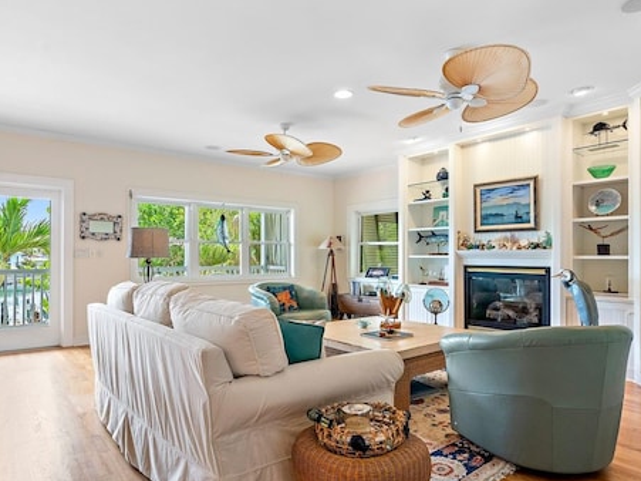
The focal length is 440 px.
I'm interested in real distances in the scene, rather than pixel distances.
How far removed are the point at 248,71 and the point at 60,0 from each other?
4.47 feet

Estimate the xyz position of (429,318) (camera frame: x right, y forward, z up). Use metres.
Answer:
(1.45, 5.91, -1.03)

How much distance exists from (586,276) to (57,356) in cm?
572

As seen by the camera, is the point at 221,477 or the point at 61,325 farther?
the point at 61,325

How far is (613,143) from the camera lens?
4.48 meters

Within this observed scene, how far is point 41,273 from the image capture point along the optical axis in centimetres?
522

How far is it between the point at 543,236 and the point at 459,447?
3016 mm

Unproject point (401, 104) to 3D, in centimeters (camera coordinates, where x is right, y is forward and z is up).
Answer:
(78, 430, 131)

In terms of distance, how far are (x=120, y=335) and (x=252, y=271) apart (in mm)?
4629

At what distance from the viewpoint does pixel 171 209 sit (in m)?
6.32

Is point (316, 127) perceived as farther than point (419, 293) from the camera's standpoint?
No

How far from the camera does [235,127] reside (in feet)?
16.4

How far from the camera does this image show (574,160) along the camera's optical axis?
15.3 ft

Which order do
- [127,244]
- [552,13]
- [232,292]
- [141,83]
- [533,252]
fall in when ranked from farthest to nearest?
[232,292]
[127,244]
[533,252]
[141,83]
[552,13]

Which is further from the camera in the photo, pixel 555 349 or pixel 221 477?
pixel 555 349

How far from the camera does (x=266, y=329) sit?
1.84 meters

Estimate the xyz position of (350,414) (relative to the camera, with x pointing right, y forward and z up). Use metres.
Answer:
(0.12, 1.76, -0.69)

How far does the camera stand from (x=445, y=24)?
2.82 meters

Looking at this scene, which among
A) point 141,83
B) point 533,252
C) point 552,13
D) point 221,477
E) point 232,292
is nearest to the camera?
point 221,477

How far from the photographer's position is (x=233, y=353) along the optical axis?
1796 mm

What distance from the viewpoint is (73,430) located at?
2.81 metres

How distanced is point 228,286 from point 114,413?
4.06 metres

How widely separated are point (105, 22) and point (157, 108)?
166cm
